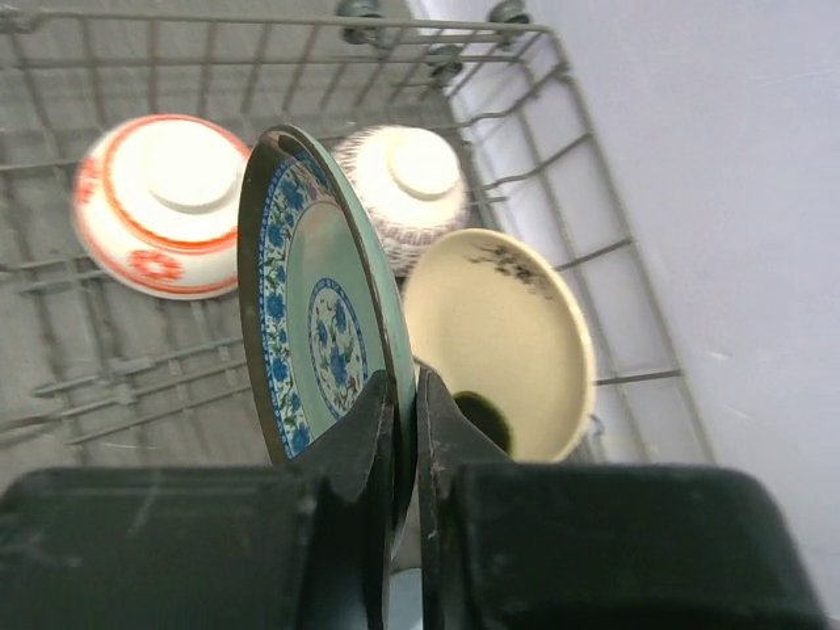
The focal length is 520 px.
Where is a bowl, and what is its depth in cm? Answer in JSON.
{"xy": [159, 183], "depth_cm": 25.4}
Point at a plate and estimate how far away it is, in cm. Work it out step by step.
Pixel: (496, 324)
Edges: (429, 248), (584, 430)
Span in the image = √((584 - 429)² + (430 - 248)²) = 239 px
True span ≈ 14.1 cm
Depth = focal length × true span / span in the image = 520 × 14.1 / 239 = 30.7 cm
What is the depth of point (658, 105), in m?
0.333
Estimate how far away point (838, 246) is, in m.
0.276
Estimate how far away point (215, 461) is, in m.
0.303
